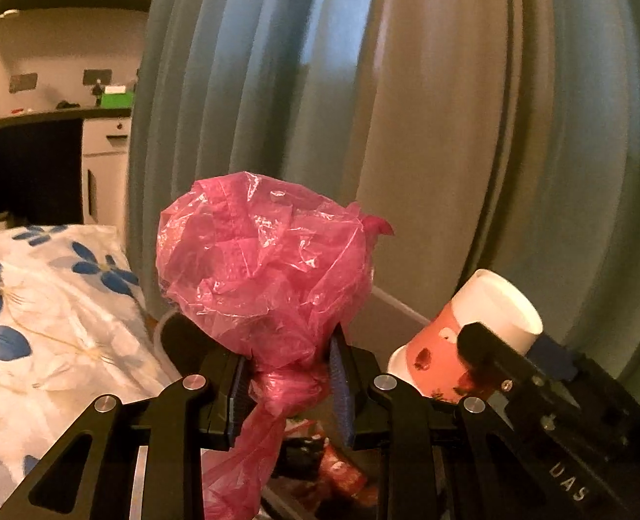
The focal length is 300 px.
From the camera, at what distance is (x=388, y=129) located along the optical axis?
0.372 meters

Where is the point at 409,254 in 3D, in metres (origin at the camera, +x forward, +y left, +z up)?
(0.383, -0.118, 0.007)

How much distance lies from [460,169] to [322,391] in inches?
11.28

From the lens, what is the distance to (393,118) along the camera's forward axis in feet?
1.188

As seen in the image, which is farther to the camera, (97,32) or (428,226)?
(97,32)

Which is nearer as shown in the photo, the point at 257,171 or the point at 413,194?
the point at 413,194

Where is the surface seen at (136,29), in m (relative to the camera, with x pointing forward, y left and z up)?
(1.065, 0.990, 1.306)

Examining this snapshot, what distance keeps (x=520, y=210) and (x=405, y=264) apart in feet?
0.612

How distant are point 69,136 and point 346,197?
3.728 feet

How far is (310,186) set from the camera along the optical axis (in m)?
0.524

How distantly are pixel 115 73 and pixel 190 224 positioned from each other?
1.815 m

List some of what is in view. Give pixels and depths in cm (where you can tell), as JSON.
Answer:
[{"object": "cup", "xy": [435, 343]}, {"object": "floral sheet", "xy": [24, 358]}, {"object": "desk", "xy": [24, 162]}, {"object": "crumpled pink plastic bag", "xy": [265, 275], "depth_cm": 8.9}]

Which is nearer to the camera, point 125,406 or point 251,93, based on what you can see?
point 125,406

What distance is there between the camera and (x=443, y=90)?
302mm

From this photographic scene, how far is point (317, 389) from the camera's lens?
103 millimetres

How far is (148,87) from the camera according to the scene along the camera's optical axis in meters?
0.785

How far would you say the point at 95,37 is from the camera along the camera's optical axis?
2.997ft

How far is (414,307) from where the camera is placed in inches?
14.87
